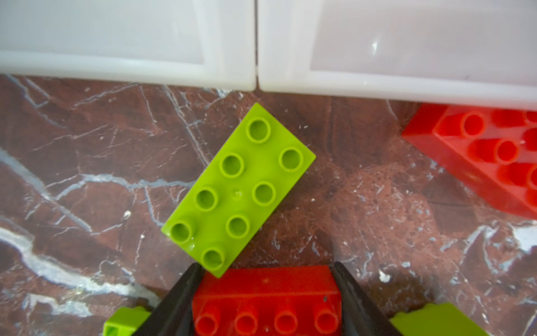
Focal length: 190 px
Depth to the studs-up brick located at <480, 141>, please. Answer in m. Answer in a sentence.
The distance between the lens and the studs-up brick located at <480, 141> is 0.075 m.

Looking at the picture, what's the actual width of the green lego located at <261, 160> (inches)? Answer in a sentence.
A gripper closing on the green lego located at <261, 160> needs an opening of about 1.2 in.

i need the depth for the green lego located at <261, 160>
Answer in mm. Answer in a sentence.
The range from the camera to the green lego located at <261, 160> is 75 mm.

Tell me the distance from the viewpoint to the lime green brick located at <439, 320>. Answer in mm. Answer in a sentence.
The lime green brick located at <439, 320> is at a depth of 90 mm.

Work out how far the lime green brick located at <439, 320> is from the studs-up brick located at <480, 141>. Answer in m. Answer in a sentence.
Going straight from the lime green brick located at <439, 320> to the studs-up brick located at <480, 141> covers 0.079 m.

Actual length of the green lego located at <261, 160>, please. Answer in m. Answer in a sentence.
In real life, the green lego located at <261, 160> is about 0.062 m long.

